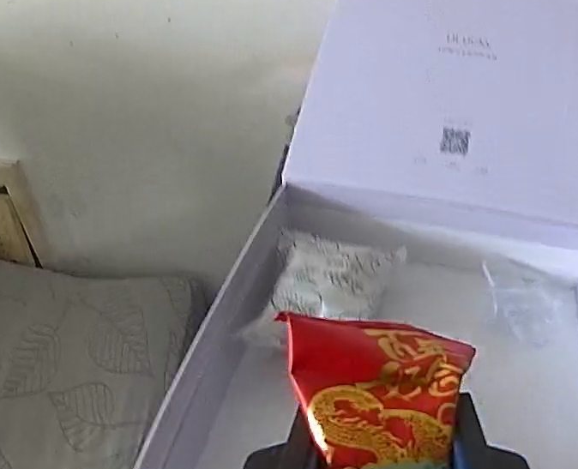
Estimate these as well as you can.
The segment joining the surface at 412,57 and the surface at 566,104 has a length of 119 mm.
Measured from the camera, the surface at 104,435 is 596 mm away.
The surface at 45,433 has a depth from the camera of 593 mm.
